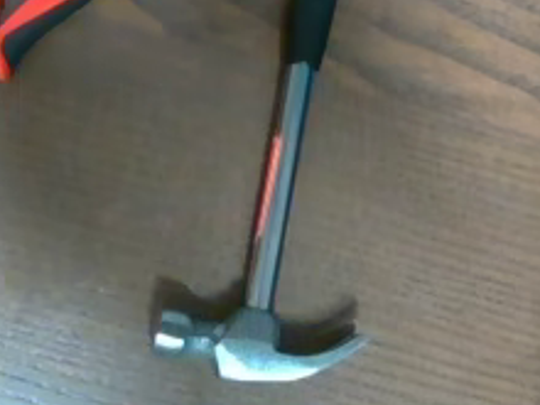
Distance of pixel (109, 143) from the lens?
25.6cm.
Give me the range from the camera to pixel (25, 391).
24.2cm.
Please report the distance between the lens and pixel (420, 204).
27.8cm.
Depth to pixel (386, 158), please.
27.7cm.
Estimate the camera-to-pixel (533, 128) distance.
29.1cm.
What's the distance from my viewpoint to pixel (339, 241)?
27.0cm.
